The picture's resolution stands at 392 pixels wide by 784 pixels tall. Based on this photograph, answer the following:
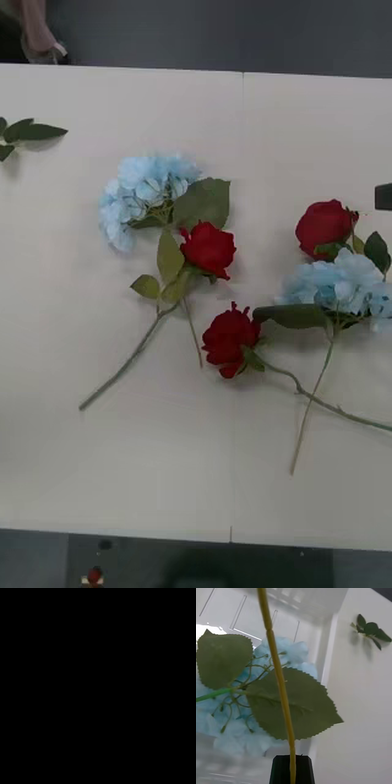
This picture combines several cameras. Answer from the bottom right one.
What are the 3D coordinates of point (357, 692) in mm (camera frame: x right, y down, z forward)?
(139, 14, 351)

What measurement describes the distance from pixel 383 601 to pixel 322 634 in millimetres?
285

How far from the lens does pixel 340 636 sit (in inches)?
14.38

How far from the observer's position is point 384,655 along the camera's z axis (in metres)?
0.412

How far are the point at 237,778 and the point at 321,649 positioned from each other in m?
0.250

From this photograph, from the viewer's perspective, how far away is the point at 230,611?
0.265 metres

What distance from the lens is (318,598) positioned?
0.979 feet

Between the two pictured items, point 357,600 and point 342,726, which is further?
point 357,600

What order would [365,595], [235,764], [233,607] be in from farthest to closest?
[365,595] → [233,607] → [235,764]

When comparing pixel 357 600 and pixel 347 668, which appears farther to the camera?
pixel 357 600

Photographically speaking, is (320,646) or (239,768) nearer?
(239,768)

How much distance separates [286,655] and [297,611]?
0.439 ft

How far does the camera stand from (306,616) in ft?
1.064

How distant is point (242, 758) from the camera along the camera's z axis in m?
0.231

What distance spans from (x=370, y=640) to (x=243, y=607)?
1.027 feet

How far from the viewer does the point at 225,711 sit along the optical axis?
0.201 m

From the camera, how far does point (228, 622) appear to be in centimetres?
26.0

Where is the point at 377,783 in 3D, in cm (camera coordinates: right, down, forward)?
(16.5, 19.3, 32.3)

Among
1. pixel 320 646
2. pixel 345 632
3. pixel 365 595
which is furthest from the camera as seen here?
pixel 365 595

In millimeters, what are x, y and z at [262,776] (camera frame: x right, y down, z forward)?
(-46, 131, 234)

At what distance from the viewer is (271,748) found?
24.9 centimetres

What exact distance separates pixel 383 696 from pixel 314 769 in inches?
9.19

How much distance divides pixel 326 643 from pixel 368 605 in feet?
0.789
